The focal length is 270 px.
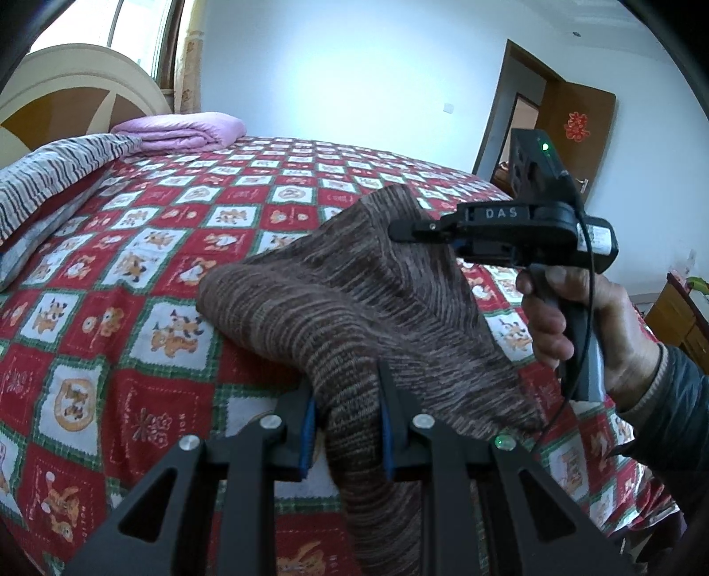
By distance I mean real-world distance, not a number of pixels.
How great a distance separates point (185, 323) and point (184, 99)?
1.66m

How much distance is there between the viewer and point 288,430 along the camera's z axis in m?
0.08

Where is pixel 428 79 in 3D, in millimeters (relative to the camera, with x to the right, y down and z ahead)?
(691, -1866, 1620)

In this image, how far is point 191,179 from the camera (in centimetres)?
50.6

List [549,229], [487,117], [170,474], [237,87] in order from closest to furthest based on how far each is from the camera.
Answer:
[170,474], [549,229], [237,87], [487,117]

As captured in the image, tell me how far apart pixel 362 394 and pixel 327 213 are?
396mm

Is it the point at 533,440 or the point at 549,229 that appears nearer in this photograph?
the point at 549,229

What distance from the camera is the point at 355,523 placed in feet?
0.27

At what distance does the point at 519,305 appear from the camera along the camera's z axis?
34.6cm

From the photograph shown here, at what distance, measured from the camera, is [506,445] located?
0.06 meters

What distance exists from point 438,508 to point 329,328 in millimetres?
89

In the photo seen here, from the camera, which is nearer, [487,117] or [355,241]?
[355,241]

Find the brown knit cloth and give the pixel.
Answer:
(354, 301)

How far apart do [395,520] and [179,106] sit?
71.83 inches

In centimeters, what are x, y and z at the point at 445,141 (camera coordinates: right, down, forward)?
(88.8, -144.2, 200.9)

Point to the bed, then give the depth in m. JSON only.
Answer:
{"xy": [133, 266], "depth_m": 0.251}

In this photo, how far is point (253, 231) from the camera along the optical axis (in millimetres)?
369

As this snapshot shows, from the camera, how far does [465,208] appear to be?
0.16 metres

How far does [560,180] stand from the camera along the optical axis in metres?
0.13
